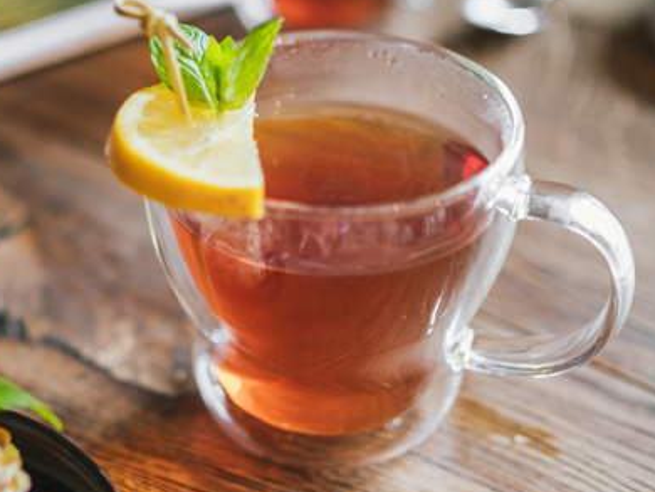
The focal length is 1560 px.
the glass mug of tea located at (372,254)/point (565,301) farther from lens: point (565,301)
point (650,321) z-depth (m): 0.480
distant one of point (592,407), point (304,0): point (304,0)
